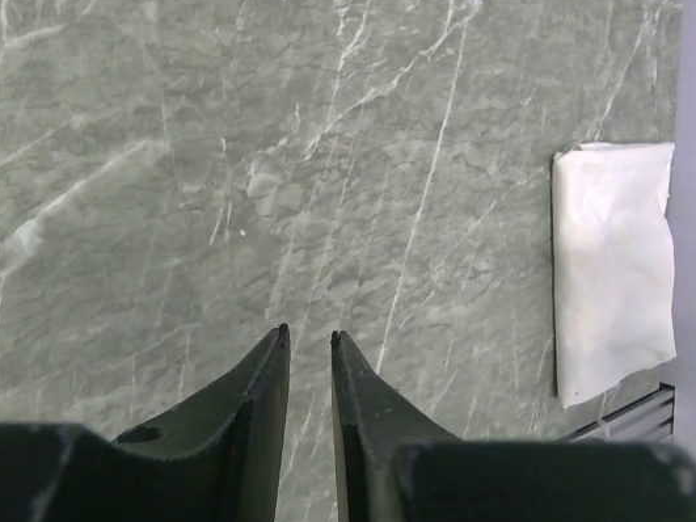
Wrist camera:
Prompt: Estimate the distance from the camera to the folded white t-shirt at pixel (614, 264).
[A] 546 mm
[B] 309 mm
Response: A

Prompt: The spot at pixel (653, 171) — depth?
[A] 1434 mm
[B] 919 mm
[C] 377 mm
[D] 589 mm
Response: D

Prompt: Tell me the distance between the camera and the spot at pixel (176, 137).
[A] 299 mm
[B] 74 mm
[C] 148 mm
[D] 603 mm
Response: A

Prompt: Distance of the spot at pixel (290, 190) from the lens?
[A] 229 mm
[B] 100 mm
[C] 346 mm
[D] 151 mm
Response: C

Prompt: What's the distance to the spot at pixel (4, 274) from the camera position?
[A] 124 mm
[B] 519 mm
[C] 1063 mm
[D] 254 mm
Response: D

